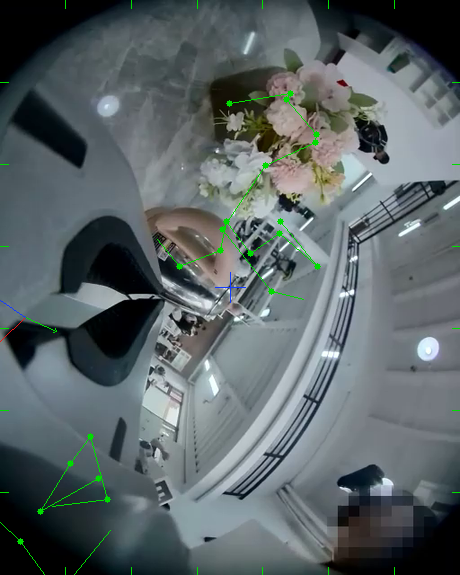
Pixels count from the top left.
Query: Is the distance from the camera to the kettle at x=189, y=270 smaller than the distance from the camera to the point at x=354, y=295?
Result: yep
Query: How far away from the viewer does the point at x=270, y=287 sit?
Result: 2.55 m
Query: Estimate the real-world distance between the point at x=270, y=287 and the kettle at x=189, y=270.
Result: 2.50 m
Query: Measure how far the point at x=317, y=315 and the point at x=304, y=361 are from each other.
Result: 0.83 m
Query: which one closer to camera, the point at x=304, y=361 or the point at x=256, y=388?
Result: the point at x=304, y=361
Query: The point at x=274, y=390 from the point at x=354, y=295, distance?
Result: 3.17 m
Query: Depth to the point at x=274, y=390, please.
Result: 1.70 m
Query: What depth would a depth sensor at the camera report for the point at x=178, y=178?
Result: 0.18 m
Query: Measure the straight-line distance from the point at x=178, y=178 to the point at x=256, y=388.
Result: 3.21 m
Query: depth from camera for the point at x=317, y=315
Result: 2.17 m
